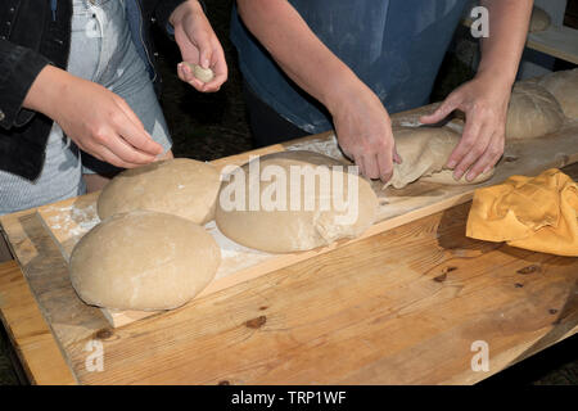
<question>distance from camera to the round dough loaf at (x=294, y=217)?
a. 22 inches
b. 47 inches</question>
<answer>b</answer>
<question>Please estimate the real-world length of the round dough loaf at (x=294, y=217), taking its longest visible dimension.
a. 9 inches
b. 3 inches
c. 5 inches</question>
<answer>a</answer>
